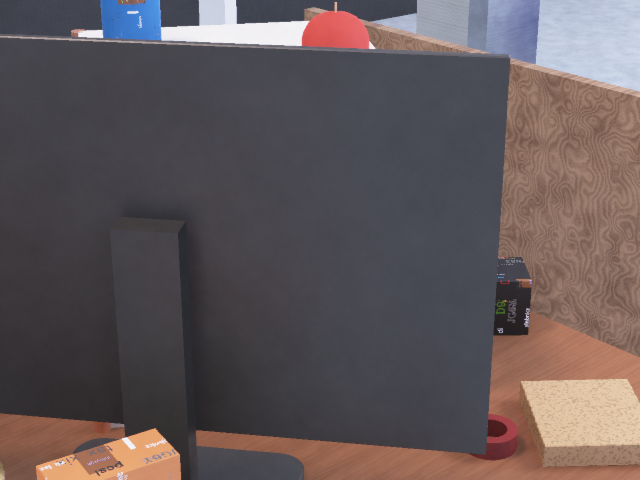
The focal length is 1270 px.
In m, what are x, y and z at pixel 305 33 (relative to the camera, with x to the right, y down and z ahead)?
(-0.014, -0.205, 1.259)

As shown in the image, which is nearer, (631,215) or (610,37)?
(631,215)

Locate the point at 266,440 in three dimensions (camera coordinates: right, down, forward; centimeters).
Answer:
(-5.2, 19.4, 122.6)

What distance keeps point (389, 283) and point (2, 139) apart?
327 mm

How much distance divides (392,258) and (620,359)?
18.80 inches

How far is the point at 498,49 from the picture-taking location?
3.028 metres

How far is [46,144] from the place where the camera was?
1.001 metres

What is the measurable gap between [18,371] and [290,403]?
0.781 ft

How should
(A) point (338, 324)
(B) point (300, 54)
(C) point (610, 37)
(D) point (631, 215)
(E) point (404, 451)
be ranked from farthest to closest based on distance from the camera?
(C) point (610, 37), (D) point (631, 215), (E) point (404, 451), (A) point (338, 324), (B) point (300, 54)

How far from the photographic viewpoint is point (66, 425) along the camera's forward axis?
1.251 m

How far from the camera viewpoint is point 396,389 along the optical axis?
3.414ft

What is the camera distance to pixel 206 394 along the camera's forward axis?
42.18 inches

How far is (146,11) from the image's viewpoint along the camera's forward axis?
1.313 meters

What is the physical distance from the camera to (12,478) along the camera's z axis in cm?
116.8

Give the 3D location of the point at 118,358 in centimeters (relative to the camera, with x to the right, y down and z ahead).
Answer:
(-17.0, 10.0, 107.1)

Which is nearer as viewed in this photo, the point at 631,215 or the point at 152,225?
the point at 152,225

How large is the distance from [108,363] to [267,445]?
214 millimetres

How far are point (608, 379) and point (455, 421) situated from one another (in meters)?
0.302

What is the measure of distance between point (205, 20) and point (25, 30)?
0.648m

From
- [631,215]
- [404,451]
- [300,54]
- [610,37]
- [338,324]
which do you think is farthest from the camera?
[610,37]

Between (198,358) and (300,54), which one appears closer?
(300,54)

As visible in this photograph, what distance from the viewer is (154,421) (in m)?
1.058

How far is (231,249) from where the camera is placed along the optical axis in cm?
101.3
